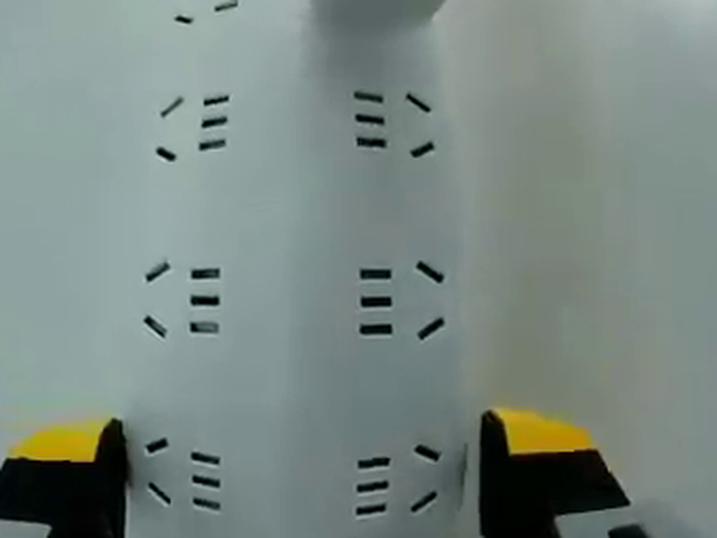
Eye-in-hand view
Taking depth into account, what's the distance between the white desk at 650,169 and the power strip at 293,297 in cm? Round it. 15 cm
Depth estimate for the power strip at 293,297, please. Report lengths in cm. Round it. 10 cm
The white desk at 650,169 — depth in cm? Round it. 15 cm
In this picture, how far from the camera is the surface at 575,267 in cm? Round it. 14 cm
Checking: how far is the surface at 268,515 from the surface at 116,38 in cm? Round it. 17 cm
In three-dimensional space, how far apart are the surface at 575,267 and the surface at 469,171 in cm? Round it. 5 cm
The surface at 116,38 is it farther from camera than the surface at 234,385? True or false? true
